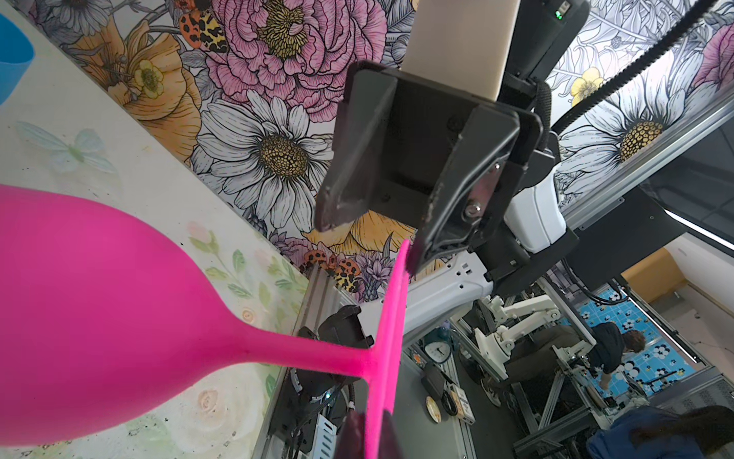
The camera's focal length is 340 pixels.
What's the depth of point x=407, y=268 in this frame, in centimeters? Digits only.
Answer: 11.4
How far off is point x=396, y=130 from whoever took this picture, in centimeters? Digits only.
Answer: 17.8
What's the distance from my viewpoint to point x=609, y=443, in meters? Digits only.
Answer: 1.978
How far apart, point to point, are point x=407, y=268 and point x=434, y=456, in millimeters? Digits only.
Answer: 755
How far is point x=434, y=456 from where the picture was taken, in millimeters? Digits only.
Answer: 717
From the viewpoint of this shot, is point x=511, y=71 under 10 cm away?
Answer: No
